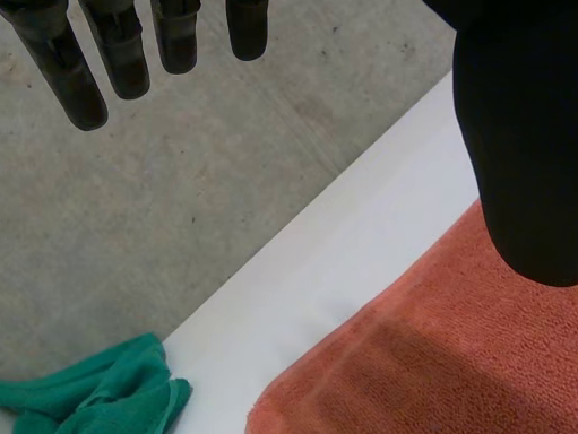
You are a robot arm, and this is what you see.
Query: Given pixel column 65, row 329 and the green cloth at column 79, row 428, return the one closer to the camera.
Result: Should be the green cloth at column 79, row 428.
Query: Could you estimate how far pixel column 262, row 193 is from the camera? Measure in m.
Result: Maybe 0.660 m.
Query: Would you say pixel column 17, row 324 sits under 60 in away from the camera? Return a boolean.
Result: True
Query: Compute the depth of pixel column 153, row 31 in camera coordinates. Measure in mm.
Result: Somewhere near 593 mm.
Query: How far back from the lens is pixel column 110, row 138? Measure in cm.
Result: Approximately 59.2 cm.
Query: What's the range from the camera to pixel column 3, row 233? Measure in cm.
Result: Around 56.4 cm.
